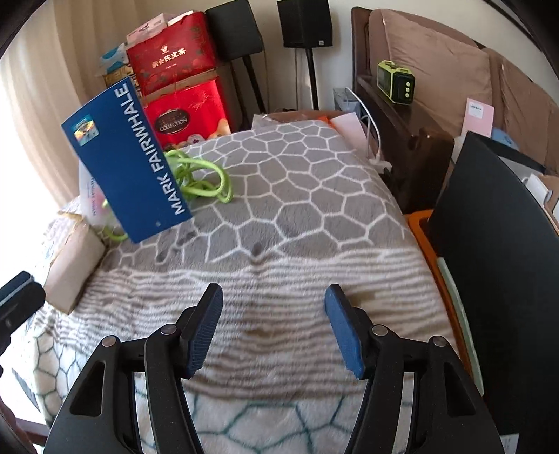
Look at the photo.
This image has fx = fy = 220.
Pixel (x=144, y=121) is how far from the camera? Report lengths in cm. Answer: 13.1 cm.
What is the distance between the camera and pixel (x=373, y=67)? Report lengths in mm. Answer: 641 mm.
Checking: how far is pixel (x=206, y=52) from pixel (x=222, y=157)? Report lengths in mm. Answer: 498 mm.
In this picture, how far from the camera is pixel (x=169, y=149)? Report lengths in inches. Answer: 23.4 in.
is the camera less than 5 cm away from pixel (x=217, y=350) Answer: No.
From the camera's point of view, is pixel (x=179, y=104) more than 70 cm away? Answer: No.
